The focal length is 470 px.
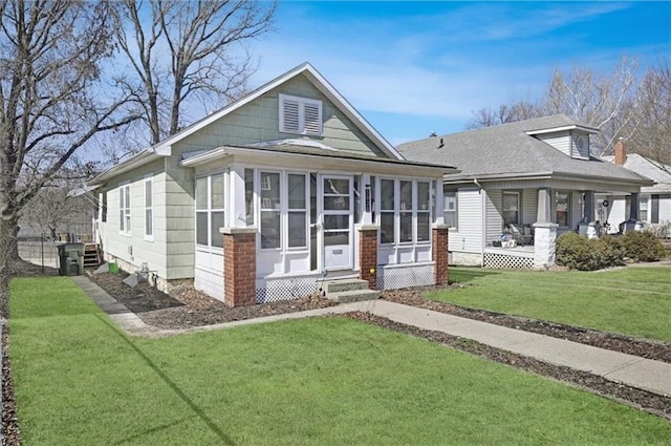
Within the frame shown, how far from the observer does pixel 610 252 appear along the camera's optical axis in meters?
17.0

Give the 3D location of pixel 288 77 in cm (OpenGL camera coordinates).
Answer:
(-121, 379, -1212)

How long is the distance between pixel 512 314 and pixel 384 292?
10.1 ft

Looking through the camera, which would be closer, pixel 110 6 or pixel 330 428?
pixel 330 428

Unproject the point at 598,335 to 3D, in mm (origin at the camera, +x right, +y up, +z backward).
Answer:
(4161, -1777, -7387)

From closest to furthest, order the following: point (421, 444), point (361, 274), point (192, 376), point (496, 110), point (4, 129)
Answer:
point (421, 444) < point (192, 376) < point (361, 274) < point (4, 129) < point (496, 110)

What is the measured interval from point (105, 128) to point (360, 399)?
19.5 meters

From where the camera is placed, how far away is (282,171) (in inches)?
383

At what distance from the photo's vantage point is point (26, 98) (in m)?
15.3

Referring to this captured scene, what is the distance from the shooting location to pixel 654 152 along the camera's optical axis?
23844 millimetres

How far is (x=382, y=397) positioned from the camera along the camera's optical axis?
481 cm

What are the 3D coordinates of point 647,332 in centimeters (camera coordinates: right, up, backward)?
(506, -177, -757)

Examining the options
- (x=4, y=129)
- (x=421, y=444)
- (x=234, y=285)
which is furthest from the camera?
(x=4, y=129)

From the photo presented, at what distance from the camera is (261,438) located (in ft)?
12.8

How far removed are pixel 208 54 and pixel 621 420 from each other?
27319 mm

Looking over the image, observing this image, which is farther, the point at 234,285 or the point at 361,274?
the point at 361,274

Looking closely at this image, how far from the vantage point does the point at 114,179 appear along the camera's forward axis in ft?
55.2

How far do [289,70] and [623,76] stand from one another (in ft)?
115

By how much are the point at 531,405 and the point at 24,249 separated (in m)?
25.4

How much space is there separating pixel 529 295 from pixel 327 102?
7294mm

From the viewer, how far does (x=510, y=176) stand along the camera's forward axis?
16938 mm

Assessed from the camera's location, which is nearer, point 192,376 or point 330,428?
point 330,428

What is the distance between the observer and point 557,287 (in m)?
12.3
